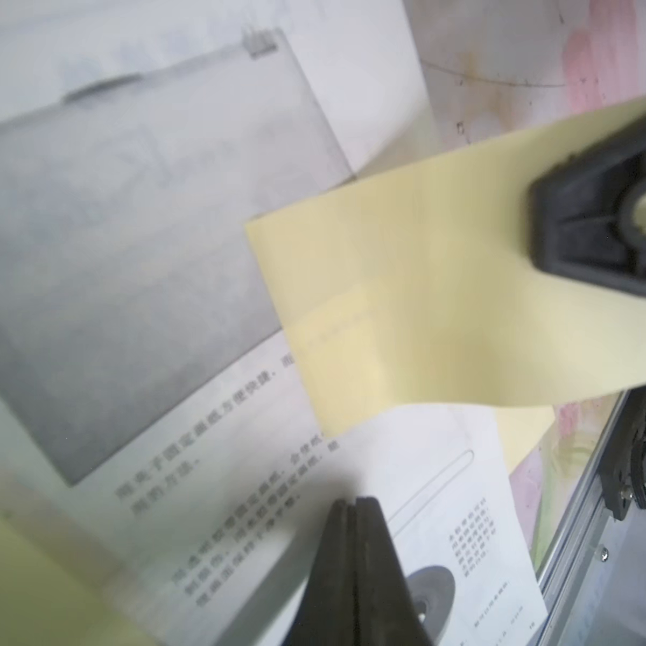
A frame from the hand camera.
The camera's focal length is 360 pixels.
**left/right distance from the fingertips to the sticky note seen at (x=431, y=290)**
Roughly 0.018 m right.

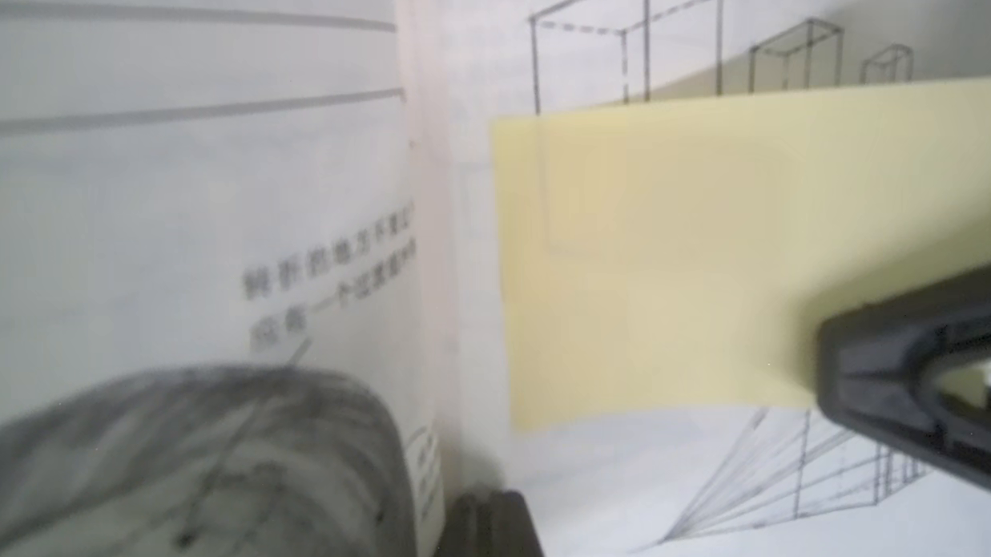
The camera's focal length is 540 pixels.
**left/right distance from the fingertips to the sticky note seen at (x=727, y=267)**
Roughly 0.041 m right.

